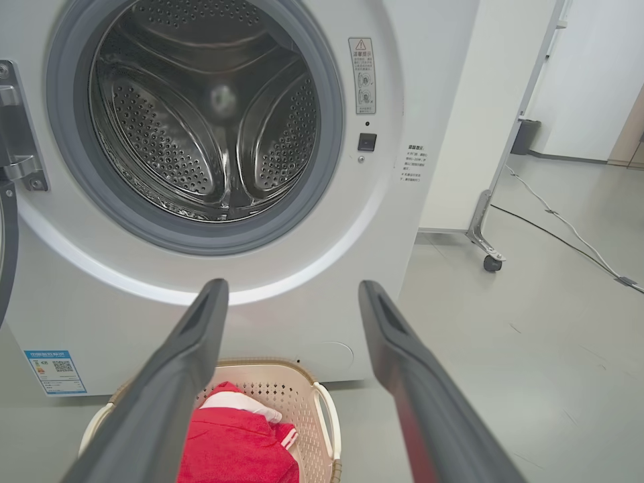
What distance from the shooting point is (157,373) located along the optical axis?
67 millimetres

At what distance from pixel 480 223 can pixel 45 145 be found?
4.040 feet

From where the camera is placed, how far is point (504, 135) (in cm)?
104.6

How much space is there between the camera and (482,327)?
85.2 centimetres

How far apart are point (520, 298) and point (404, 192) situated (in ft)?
2.568

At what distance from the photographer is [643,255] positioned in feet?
4.616

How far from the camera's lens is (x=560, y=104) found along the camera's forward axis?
9.129 ft

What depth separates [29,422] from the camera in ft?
1.529

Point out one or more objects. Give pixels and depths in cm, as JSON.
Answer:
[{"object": "warning sticker", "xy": [361, 76], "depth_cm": 37.3}]

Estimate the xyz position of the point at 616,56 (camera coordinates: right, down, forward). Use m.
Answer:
(2.287, -1.442, 2.646)

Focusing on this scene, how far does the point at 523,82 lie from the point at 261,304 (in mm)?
985

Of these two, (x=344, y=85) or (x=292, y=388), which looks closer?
(x=344, y=85)

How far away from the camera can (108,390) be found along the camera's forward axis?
1.630 feet

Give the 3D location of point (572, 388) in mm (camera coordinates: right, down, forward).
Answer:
(534, 314, 702)

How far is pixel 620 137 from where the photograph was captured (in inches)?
117.61

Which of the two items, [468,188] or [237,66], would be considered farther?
[468,188]

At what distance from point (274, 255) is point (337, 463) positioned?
10.45 inches

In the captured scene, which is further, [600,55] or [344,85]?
[600,55]
